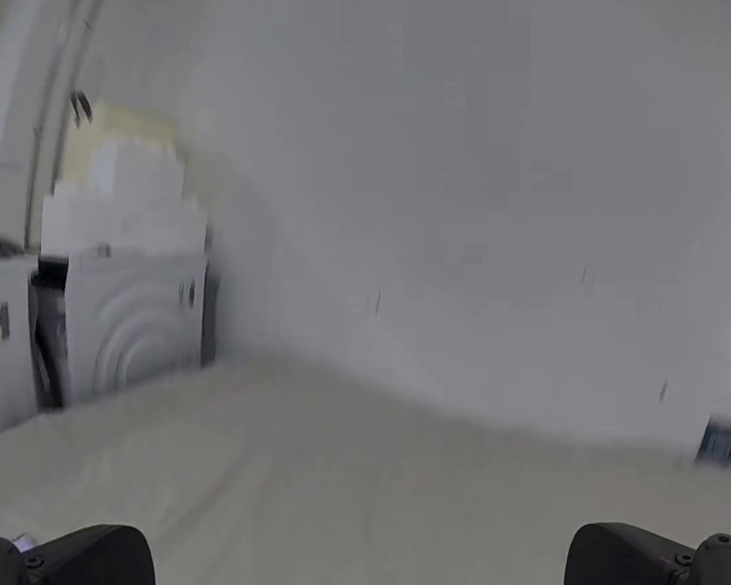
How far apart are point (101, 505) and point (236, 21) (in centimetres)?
179.7

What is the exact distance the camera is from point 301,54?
4.120 ft

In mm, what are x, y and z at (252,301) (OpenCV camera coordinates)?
(-423, 29, 1373)

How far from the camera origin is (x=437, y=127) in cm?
112.1

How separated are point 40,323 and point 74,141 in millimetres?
695

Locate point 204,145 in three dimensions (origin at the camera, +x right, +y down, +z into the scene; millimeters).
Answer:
(-662, -631, 1425)

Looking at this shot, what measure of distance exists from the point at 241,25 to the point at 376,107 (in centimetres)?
80.6

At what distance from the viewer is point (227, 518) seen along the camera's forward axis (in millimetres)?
470

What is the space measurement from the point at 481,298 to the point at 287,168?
31.58 inches

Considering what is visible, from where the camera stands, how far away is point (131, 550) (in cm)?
6.7

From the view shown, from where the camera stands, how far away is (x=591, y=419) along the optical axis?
99.0cm

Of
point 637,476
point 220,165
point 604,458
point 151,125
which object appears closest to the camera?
point 637,476

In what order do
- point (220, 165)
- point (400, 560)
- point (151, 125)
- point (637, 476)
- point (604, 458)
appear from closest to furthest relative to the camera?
point (400, 560)
point (637, 476)
point (604, 458)
point (151, 125)
point (220, 165)

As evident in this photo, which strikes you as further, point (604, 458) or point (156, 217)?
point (156, 217)

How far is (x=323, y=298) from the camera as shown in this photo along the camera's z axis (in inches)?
50.24

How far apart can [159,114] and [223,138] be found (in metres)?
0.487

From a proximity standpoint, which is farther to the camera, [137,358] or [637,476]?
[137,358]

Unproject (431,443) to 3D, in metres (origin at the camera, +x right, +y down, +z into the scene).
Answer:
(0.162, 0.361, 0.848)

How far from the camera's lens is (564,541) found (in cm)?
49.6

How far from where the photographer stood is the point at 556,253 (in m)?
1.026

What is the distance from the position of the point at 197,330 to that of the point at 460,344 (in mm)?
910

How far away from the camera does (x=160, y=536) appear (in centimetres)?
39.4
